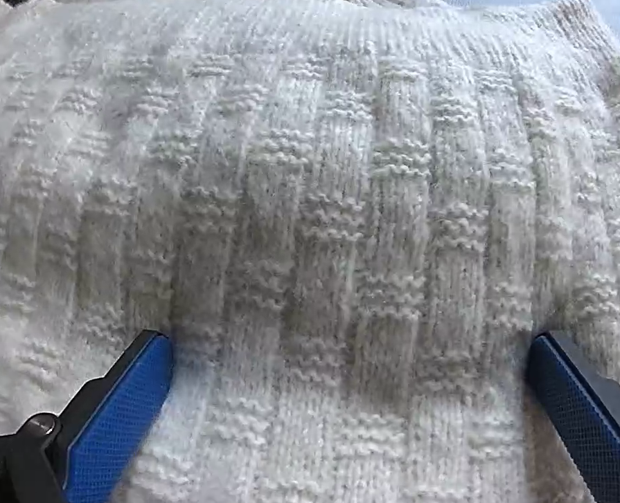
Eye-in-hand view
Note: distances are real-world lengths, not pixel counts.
Straight-line distance, pixel [209, 156] to pixel [147, 284]? No need to be exact.
=> approx 4 cm
Pixel [390, 470] — depth? No need to be exact.
=> 10 cm, roughly.
Find the distance between pixel [209, 156] and the camera. No need to be exact.
=> About 12 cm.
Tell me the distance from the viewpoint to pixel [208, 208]. No need to be exact.
=> Its depth is about 12 cm.
Work out how far pixel [236, 457] is from the camera's viewpoint. No need to be exact.
=> Maybe 10 cm.
I need to know: is pixel [133, 450] nearer the camera than pixel [147, 284] is?
=> Yep.
Please report the distance between the lens and pixel [149, 390]. No need to be exact.
=> Approximately 10 cm.
